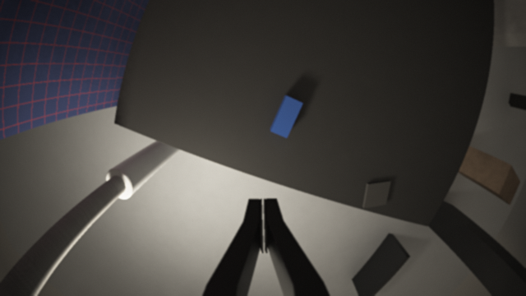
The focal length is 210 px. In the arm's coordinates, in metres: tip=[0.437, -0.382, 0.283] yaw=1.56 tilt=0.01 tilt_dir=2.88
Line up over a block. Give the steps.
Block: at (286, 116)
Spot straight below the gripper: (260, 125)
Gap right in the picture ≈ 0.051 m
Gap up in the picture ≈ 0.022 m
Picture right, in the arm's axes = (cos(yaw), sin(yaw)) = (cos(1.56), sin(1.56)) = (0.011, 1.000)
Picture up, in the arm's axes = (-sin(yaw), cos(yaw)) = (-1.000, 0.011)
Move = gap right × picture right + gap up × picture up = 0.051 × (0.011, 1.000) + 0.022 × (-1.000, 0.011) = (-0.021, 0.051) m
New position = tip + move = (0.437, -0.382) + (-0.021, 0.051) = (0.416, -0.331) m
Length of the move = √((-0.021)² + 0.051²) = 0.055 m
Lined up before the move (within 0.02 m)? 0.055 ≥ 0.02, so no
